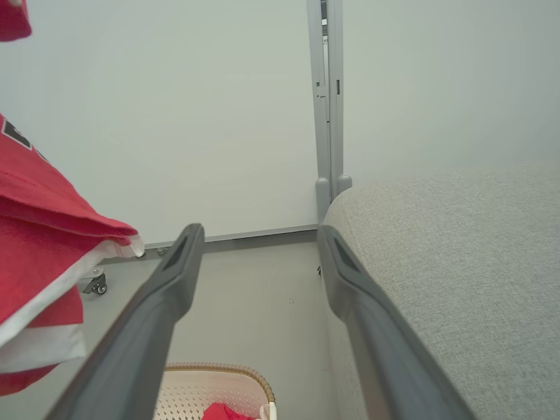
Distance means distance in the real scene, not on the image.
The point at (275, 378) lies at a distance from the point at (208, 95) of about 28 inches.
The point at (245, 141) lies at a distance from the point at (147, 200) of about 15 inches.
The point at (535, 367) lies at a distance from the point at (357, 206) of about 12 inches.
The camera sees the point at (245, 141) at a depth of 32 inches.
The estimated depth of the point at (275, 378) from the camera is 23 inches.
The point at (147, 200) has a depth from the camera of 35 inches.
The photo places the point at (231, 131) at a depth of 31 inches.
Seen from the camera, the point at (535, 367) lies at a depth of 9 inches.
